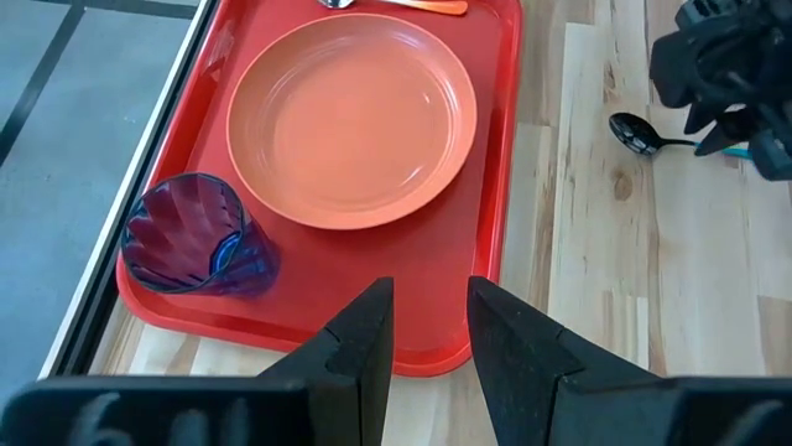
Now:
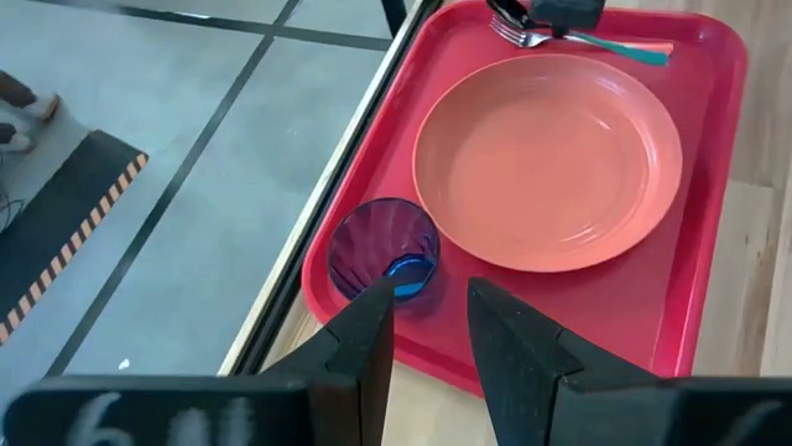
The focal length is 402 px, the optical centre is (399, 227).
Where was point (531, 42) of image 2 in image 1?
[341, 3]
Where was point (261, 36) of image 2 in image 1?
[67, 7]
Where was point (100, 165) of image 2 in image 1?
out of view
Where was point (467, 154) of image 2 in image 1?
[286, 121]
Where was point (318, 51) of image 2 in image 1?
[146, 22]
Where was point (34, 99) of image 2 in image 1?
out of view
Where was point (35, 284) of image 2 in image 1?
out of view
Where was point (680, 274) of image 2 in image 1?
[484, 212]
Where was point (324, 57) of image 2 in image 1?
[155, 29]
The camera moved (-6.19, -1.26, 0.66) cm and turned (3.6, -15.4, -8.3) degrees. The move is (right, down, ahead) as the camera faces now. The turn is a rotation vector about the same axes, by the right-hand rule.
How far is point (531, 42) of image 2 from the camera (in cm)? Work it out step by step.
Match in image 1: (341, 3)
Lens distortion: small
With the camera's turn undone = (341, 3) rotated by (-3.6, 15.4, 8.3) degrees = (480, 35)
Parallax in x = 480 - 531 = -51 px
Pixels from centre = 480 - 399 = 81 px
Depth = (focal length × move right - pixels from centre × move ahead) / parallax = (402 × (-6.19) - 81 × 0.66) / (-51) = (-2488.38 - 53.46) / (-51) = -2541.84 / (-51) = 49.8 cm
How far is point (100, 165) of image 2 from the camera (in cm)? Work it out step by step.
Match in image 1: out of view, so can't triangulate
Depth ≈ 192.5 cm
